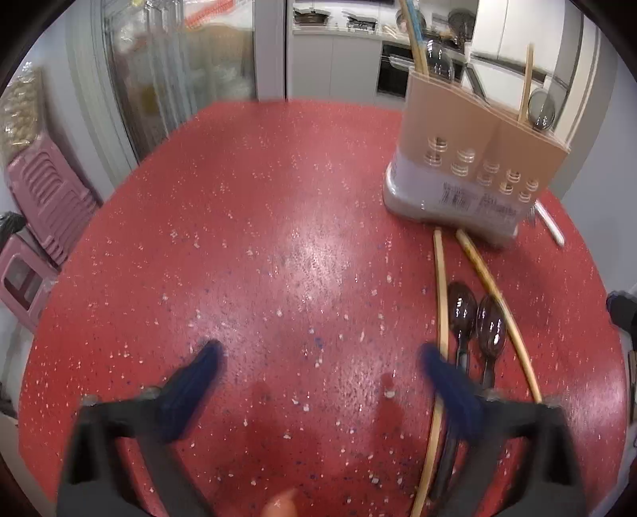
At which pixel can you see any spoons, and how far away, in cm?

(x=491, y=329), 15.3 cm

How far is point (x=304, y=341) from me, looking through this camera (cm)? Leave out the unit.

17.3

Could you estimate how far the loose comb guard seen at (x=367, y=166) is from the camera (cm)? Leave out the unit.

can't see any loose comb guard

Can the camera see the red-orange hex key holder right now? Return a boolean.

false

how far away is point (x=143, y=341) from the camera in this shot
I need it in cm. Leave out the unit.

15.9

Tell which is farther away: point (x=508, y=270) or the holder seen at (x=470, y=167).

point (x=508, y=270)

